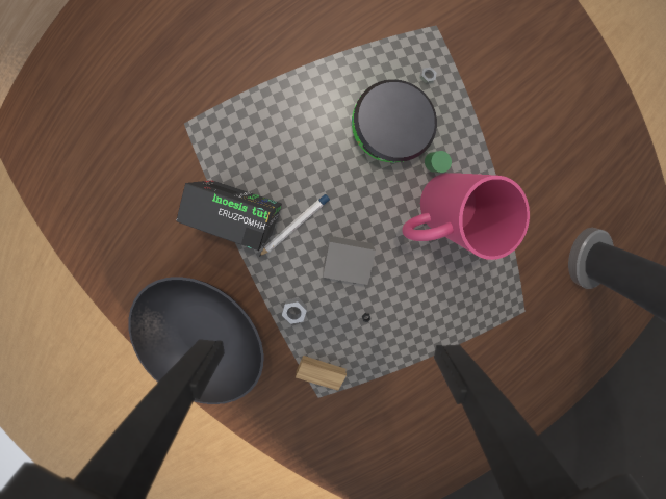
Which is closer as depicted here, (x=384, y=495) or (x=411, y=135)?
(x=411, y=135)

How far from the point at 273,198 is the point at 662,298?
0.44m

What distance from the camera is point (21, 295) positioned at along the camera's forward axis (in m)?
1.34

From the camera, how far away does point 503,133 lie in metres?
0.32

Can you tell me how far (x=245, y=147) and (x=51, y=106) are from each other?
0.32 meters

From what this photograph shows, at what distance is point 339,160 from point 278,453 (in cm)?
45.0

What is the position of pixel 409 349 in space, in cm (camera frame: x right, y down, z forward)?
(9.9, 13.0, 38.5)

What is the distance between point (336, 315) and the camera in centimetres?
37.0

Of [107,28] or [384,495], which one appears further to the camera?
[384,495]

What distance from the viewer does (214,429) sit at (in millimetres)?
1568

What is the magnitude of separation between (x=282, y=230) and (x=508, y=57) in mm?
351

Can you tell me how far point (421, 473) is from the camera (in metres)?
0.46

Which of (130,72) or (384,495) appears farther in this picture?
(384,495)

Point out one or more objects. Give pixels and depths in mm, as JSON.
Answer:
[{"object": "block", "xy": [349, 260], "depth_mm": 320}, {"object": "mug", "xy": [483, 217], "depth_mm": 316}, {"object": "box", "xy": [228, 212], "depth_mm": 264}, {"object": "pencil", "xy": [296, 224], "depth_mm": 334}, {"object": "nut", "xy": [293, 317], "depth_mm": 360}, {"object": "can", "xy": [393, 121], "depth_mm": 284}]

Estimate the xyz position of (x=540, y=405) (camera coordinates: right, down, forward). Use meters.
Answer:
(0.374, 0.282, 0.432)

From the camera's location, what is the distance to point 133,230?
0.34 metres

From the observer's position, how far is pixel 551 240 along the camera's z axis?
14.01 inches

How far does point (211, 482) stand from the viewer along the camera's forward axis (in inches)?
67.63
